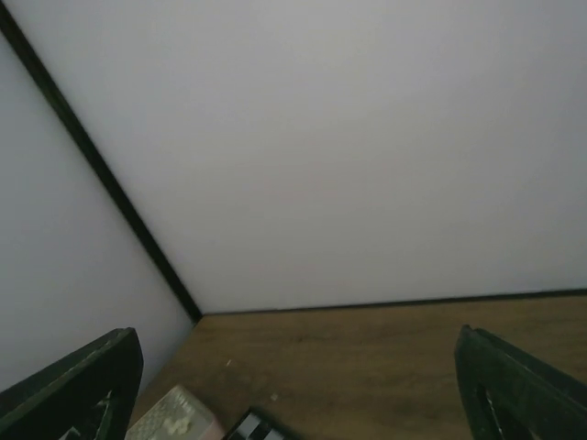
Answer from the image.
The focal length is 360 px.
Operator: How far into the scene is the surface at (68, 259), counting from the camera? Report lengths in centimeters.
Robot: about 83.9 centimeters
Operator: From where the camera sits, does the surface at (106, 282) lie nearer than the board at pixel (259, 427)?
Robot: no
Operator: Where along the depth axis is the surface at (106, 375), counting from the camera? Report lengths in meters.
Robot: about 0.079 meters
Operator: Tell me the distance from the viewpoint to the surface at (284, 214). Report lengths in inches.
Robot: about 31.2 inches
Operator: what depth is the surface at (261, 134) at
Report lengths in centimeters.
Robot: about 71.1 centimeters
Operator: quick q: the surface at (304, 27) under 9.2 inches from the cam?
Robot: no
